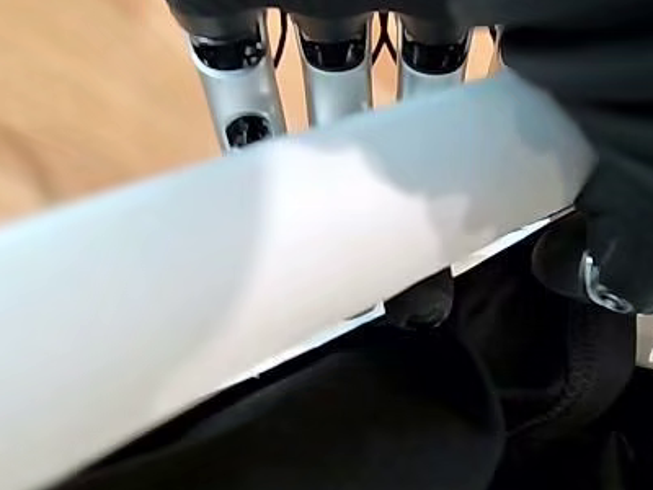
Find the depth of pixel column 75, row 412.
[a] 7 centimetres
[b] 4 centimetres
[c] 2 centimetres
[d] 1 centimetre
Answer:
[a]
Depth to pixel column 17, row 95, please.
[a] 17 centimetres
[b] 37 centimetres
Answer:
[a]
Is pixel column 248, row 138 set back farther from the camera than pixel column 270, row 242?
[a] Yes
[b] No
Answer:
[a]
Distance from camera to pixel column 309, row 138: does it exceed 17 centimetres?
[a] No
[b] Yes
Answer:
[a]
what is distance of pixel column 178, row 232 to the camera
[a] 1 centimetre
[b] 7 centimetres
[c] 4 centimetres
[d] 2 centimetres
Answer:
[b]
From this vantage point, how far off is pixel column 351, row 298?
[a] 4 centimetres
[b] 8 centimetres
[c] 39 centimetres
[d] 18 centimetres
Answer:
[b]
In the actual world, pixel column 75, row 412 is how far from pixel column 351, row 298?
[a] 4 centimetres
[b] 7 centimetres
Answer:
[a]
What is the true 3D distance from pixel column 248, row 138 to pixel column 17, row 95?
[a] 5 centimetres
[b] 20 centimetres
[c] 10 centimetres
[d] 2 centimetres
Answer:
[c]
